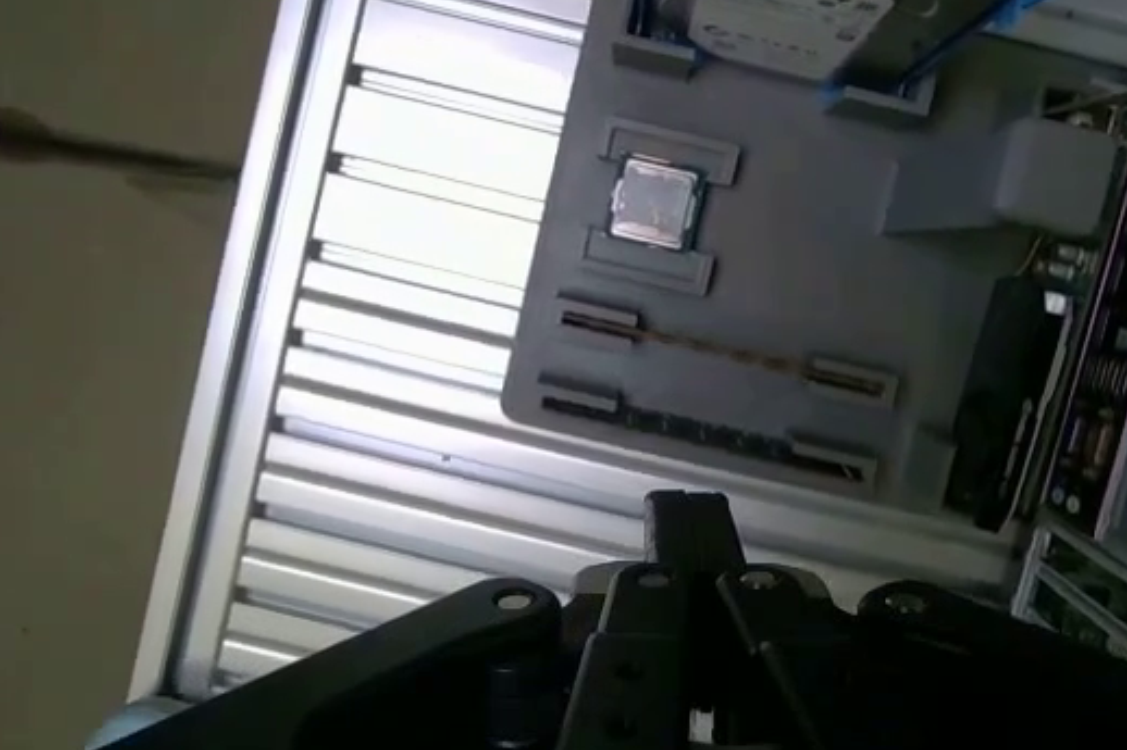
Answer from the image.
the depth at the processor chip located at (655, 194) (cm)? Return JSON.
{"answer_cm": 35.7}
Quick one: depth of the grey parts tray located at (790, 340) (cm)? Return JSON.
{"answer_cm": 37.0}
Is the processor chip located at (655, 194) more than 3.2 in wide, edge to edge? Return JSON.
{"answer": false}
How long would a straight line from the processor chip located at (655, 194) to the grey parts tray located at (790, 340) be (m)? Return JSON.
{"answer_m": 0.086}
